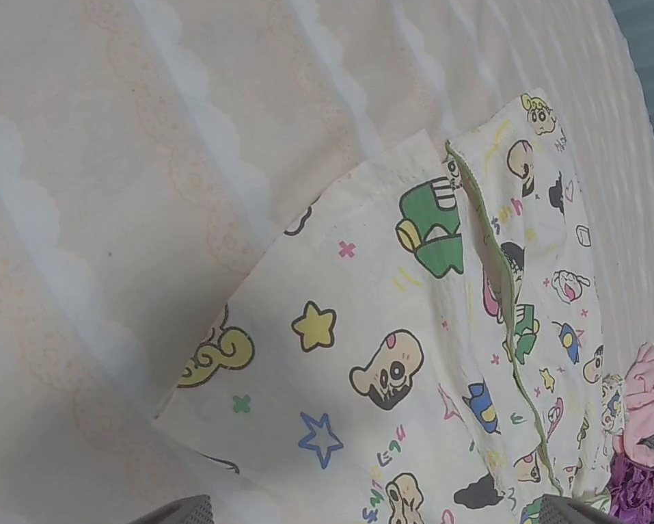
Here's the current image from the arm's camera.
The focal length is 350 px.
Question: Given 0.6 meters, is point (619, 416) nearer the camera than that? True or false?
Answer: true

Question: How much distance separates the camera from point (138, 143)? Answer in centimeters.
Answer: 13.0 centimeters

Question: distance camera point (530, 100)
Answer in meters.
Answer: 0.292 meters

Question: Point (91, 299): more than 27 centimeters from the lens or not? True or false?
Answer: false

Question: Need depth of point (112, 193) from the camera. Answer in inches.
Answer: 4.8 inches

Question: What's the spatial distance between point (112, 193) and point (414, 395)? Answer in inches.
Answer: 6.6 inches

